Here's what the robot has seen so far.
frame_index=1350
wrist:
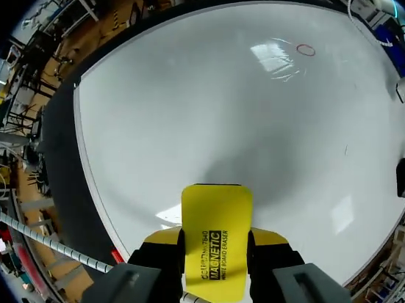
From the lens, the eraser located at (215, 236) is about 8.7 cm away.
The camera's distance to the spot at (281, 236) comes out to 7.6 cm.
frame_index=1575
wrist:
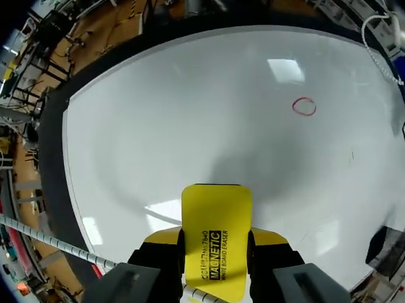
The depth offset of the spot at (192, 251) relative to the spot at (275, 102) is -8.0 cm.
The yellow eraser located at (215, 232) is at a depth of 9.0 cm.
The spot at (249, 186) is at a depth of 16.1 cm.
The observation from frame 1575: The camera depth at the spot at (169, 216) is 16.7 cm.
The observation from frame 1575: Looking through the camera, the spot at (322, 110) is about 15.9 cm away.
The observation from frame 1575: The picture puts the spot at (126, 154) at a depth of 18.0 cm.
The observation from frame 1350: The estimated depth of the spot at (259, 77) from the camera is 16.5 cm.
